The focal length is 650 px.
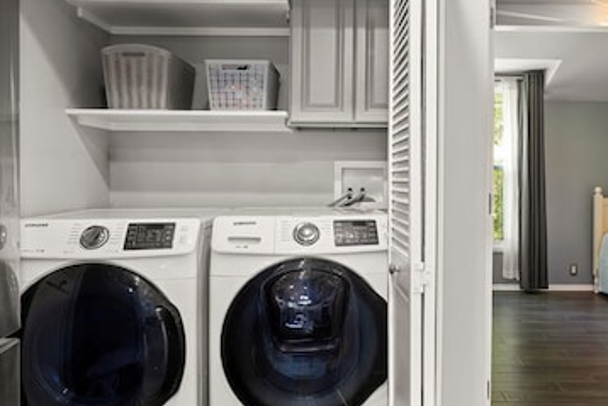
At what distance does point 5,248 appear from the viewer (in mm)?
935

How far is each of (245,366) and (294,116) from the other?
103 centimetres

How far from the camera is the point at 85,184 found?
286cm

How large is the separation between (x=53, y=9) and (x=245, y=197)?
1.11 m

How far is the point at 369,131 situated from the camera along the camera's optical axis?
2.95 meters

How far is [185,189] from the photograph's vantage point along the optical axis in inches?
121

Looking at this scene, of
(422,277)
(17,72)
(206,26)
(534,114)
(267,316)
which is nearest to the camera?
(17,72)

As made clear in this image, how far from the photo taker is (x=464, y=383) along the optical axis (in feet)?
6.52

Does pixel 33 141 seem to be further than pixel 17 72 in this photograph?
Yes

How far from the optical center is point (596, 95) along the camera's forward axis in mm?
5991

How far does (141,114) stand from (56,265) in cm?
72

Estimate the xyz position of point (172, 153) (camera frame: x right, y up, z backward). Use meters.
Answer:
(-0.60, 0.23, -3.09)

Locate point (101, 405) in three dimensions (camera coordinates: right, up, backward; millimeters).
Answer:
(-664, -668, -2254)

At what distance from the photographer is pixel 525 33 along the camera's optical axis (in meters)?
5.00

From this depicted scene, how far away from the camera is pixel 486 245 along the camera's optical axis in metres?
2.00

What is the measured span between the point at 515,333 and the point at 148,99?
3.04 m

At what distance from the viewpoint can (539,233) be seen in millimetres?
5965

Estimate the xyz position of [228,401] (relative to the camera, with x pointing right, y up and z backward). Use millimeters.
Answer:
(-256, -688, -2313)

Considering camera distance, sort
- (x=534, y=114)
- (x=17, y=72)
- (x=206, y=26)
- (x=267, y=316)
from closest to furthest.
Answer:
(x=17, y=72), (x=267, y=316), (x=206, y=26), (x=534, y=114)

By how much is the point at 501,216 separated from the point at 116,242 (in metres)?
4.84

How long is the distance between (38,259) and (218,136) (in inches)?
42.2

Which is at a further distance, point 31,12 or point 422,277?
point 31,12
